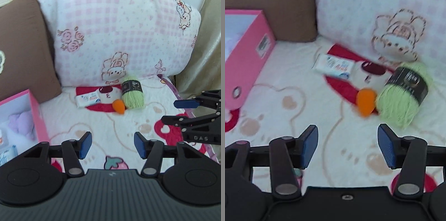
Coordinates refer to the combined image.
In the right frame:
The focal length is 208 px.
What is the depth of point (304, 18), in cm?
45.3
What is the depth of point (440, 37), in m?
0.349
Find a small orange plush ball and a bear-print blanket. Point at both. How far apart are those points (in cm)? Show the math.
Small orange plush ball: at (366, 103), depth ≈ 37.5 cm
Bear-print blanket: at (293, 113), depth ≈ 39.6 cm
Offset in the image plane ≈ 14.2 cm
Depth offset = 39.6 − 37.5 = 2.1 cm
Distance = √(offset in the image plane² + depth offset²) = √(14.2² + 2.1²) = 14.4 cm
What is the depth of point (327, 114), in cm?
39.1
